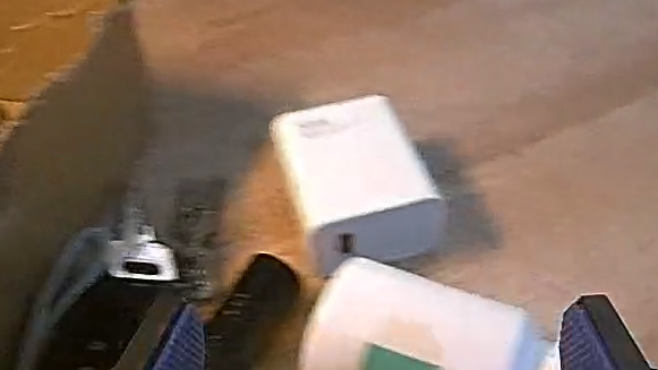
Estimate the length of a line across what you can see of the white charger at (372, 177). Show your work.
Real size ≈ 4.5 cm
Edge pixels: (293, 202), (422, 162)
Size in the image = sqrt((422 - 293)^2 + (202 - 162)^2) = 135 px
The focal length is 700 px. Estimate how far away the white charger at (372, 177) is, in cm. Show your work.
Depth = focal length * real size / size in the image = 700 * 4.5 / 135 = 23.3 cm
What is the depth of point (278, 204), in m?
0.259
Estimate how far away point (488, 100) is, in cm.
30.4
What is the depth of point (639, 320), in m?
0.216
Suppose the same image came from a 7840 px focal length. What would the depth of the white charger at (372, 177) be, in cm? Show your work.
Depth = focal length * real size / size in the image = 7840 * 4.5 / 135 = 261.3 cm
